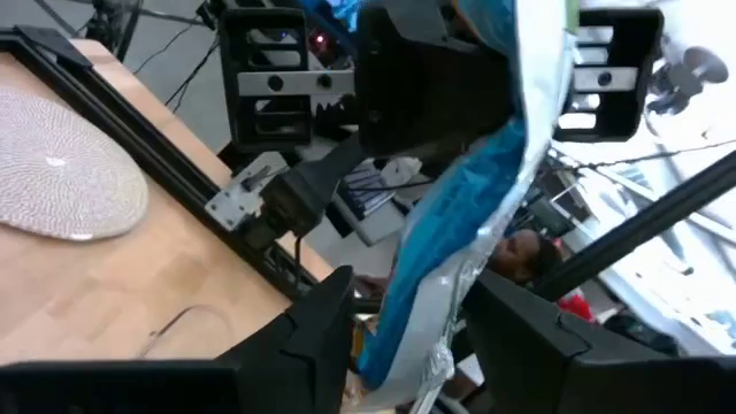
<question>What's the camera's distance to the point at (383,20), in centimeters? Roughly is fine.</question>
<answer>14 cm</answer>
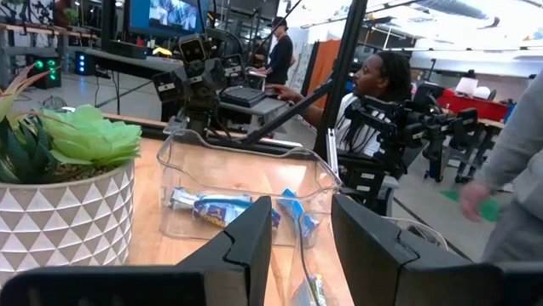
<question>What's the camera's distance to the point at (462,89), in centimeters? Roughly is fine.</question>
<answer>354 cm</answer>
